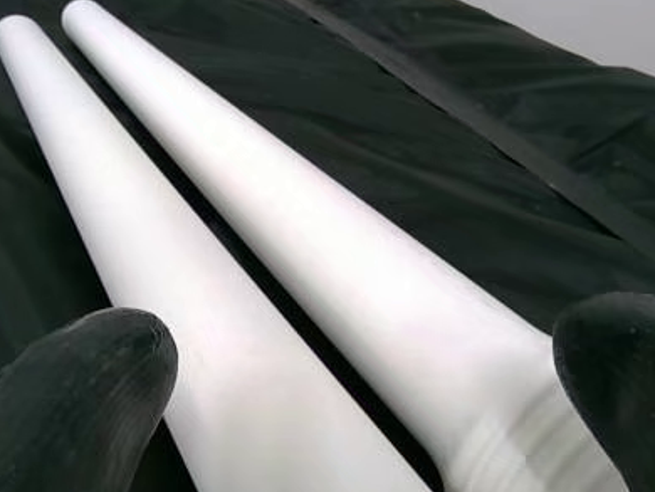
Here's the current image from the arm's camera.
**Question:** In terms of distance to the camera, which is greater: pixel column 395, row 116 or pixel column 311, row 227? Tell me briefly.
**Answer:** Pixel column 395, row 116 is the more distant one.

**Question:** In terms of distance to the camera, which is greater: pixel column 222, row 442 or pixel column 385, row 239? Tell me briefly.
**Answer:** Pixel column 385, row 239 is the more distant one.

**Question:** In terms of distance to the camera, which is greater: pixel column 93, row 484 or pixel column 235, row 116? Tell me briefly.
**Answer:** Pixel column 235, row 116 is the more distant one.

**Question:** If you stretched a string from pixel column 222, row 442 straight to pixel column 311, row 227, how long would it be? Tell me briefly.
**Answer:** The distance is about 6.9cm.

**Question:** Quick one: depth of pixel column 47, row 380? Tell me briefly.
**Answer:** About 7.0cm.

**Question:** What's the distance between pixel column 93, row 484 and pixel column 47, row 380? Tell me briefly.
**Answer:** It's about 1.2cm.

